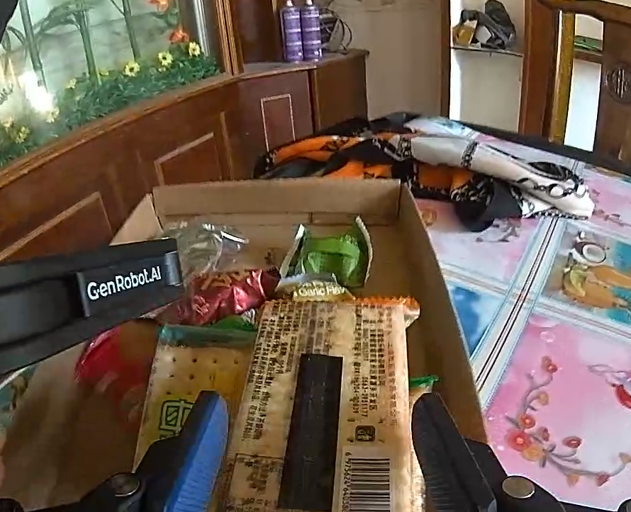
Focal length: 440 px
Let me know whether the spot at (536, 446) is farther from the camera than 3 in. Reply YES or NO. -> YES
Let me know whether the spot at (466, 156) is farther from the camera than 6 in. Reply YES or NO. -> YES
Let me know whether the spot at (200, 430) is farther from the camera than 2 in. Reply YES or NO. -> YES
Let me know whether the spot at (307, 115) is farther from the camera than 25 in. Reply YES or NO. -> YES
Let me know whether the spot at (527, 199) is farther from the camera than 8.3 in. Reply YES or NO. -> YES
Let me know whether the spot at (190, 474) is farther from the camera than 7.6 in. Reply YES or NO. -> NO
